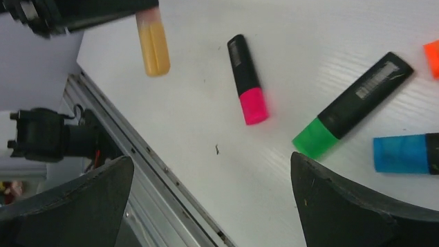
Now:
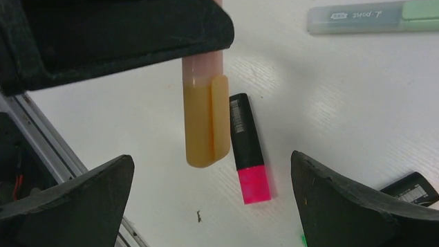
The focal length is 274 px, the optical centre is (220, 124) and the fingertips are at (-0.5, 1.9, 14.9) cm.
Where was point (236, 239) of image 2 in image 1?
[246, 161]
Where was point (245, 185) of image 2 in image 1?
[245, 107]
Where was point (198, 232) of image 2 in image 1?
[219, 164]
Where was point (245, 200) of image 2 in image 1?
[247, 122]
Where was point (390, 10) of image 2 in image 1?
out of view
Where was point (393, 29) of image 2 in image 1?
out of view
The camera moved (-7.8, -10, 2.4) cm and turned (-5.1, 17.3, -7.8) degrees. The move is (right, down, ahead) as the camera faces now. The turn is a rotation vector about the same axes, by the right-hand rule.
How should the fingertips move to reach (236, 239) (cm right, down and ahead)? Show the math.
Match in image 1: (246, 161)
Lens distortion: small
Corrected for the turn = (246, 161) rotated by (5.1, -17.3, 7.8) degrees = (159, 134)
Parallax in y = 134 - 239 = -105 px
Pixels from centre = 134 - 124 = 10 px
Depth = (focal length × move down - pixels from centre × move ahead) / parallax = (274 × (-10) - 10 × 2.4) / (-105) = (-2740 - 24) / (-105) = -2764 / (-105) = 26.3 cm
Right of the camera = (x - centre x) × depth / focal length = (236 - 220) × 26.3 / 274 = 1.5 cm
Down from the camera = (y - centre y) × depth / focal length = (239 - 124) × 26.3 / 274 = 11.0 cm
Offset = (right, down, depth) - fingertips = (1.5, 11.0, 26.3) - (-0.5, 1.9, 14.9) = (2.0, 9.1, 11.4) cm
Between the fingers? no
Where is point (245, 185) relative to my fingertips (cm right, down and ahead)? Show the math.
Match in image 1: (245, 107)
Lens distortion: small
Corrected for the turn = (245, 107) rotated by (5.1, -17.3, 7.8) degrees = (165, 80)
Parallax in y = 80 - 185 = -105 px
Pixels from centre = 80 - 124 = -44 px
Depth = (focal length × move down - pixels from centre × move ahead) / parallax = (274 × (-10) - (-44) × 2.4) / (-105) = (-2740 - (-105.6)) / (-105) = -2634.4 / (-105) = 25.1 cm
Right of the camera = (x - centre x) × depth / focal length = (245 - 220) × 25.1 / 274 = 2.3 cm
Down from the camera = (y - centre y) × depth / focal length = (185 - 124) × 25.1 / 274 = 5.6 cm
Offset = (right, down, depth) - fingertips = (2.3, 5.6, 25.1) - (-0.5, 1.9, 14.9) = (2.8, 3.7, 10.2) cm
Between the fingers? no
